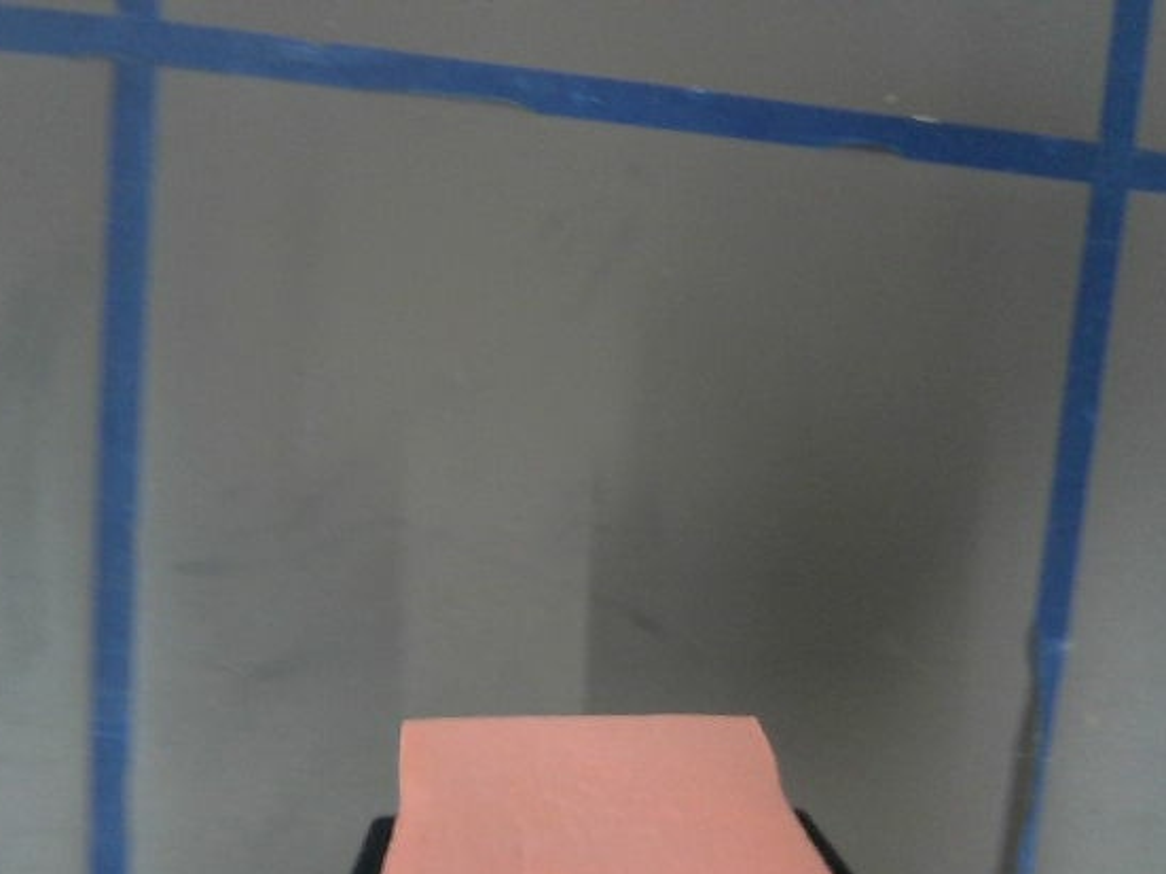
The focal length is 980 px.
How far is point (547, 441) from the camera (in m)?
0.239
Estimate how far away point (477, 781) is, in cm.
14.6
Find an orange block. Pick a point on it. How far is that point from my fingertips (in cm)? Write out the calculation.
Where the fingertips would meet: at (587, 865), depth ≈ 16.0 cm
Orange block: at (587, 866), depth ≈ 12.6 cm
Ahead = object depth - fingertip depth = 12.6 - 16.0 = -3.4 cm
Right of the fingertips ≈ -0.3 cm
Down from the fingertips ≈ -1.2 cm
Total distance = sqrt(ahead^2 + right^2 + down^2) = sqrt((-3.4)^2 + (-0.3)^2 + (-1.2)^2) = 3.6 cm
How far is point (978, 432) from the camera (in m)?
0.248
